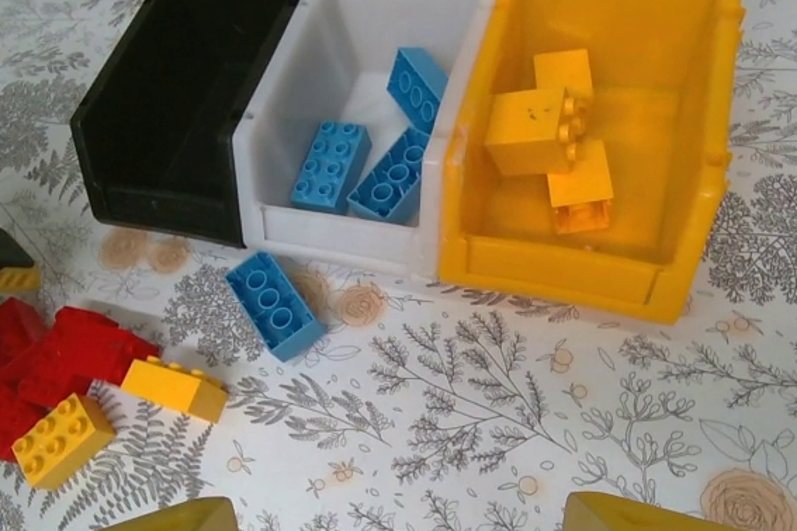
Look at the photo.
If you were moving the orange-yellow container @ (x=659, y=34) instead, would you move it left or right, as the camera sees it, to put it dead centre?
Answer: left
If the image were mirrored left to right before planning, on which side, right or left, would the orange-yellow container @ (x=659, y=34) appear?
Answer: left
